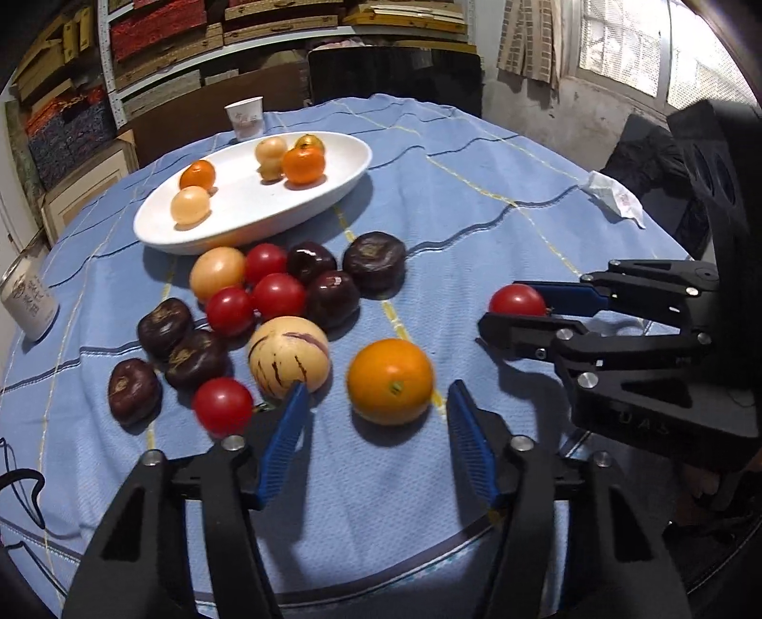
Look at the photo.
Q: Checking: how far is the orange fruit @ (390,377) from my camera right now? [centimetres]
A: 10.5 cm from the camera.
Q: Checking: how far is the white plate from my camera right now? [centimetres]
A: 24.9 cm from the camera.
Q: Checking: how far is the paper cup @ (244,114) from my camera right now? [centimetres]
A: 40.8 cm from the camera.
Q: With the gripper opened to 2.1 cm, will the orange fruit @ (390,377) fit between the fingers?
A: no
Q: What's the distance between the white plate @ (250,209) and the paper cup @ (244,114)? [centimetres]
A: About 33.5 cm.
